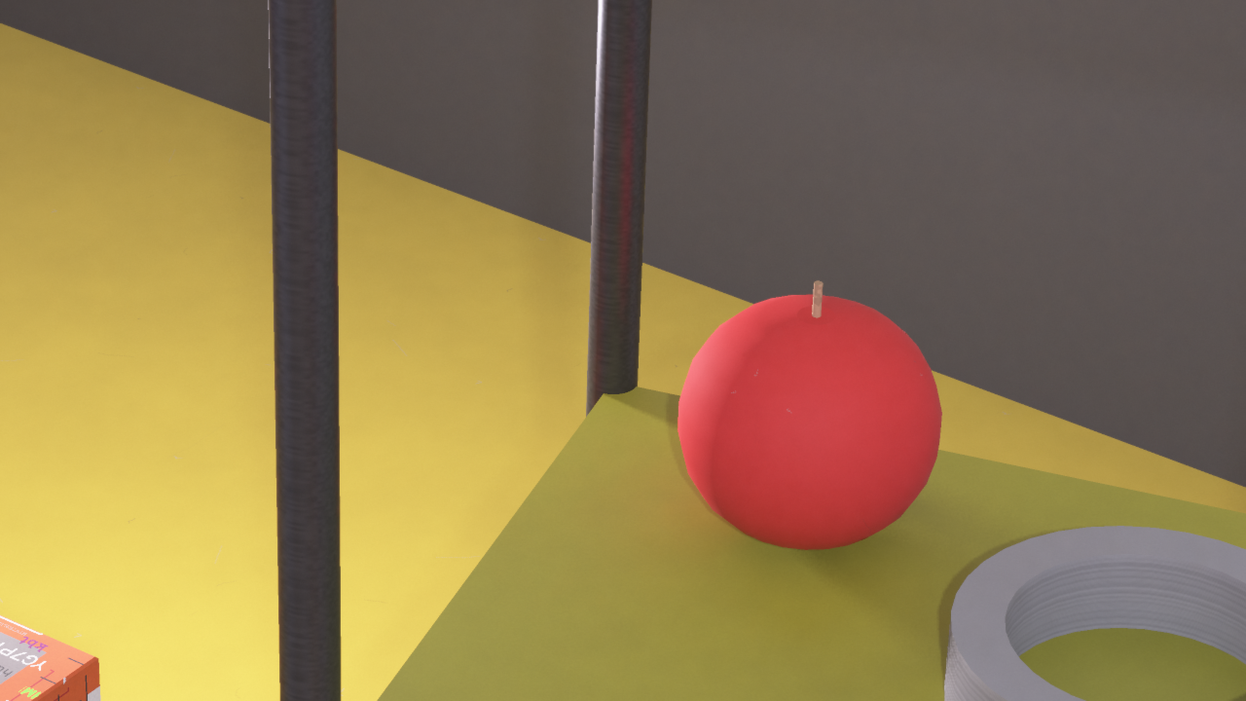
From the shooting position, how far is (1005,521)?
3.577 feet

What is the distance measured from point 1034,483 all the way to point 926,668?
0.10 meters

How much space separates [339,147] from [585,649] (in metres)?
0.95

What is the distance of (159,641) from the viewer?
5.106 ft

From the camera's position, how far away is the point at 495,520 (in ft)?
5.39

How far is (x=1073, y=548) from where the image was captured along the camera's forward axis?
103.4 centimetres

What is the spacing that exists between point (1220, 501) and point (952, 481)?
59.2 centimetres

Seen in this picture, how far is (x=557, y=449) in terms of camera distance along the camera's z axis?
1697 mm

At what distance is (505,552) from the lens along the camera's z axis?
106.8 centimetres

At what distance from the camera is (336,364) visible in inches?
35.60

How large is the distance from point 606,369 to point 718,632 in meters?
0.13

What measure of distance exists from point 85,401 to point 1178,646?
0.79 meters

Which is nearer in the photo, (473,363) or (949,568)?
(949,568)

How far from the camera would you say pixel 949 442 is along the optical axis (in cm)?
171.3

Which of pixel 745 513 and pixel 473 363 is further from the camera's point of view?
pixel 473 363

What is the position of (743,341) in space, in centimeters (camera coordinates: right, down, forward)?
(3.3, -0.3, 104.9)

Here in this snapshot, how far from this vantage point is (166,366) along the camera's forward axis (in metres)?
1.75

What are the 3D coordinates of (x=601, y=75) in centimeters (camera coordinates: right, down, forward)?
(-0.6, -7.9, 109.7)

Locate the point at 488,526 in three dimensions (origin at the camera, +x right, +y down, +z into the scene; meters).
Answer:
(-0.058, 0.076, 1.640)

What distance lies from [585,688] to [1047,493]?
17.0cm
